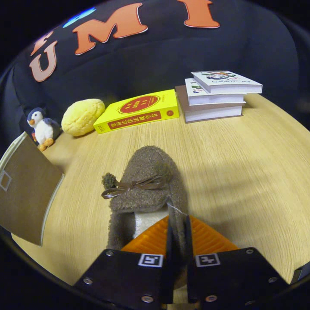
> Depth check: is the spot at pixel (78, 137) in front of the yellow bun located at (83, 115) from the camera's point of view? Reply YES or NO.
NO
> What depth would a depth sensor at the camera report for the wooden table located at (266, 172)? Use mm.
about 177 mm
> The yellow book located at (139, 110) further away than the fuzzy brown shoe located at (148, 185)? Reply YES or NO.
YES
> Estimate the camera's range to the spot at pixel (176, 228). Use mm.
about 112 mm
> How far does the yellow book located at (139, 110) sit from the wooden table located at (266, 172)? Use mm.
about 365 mm
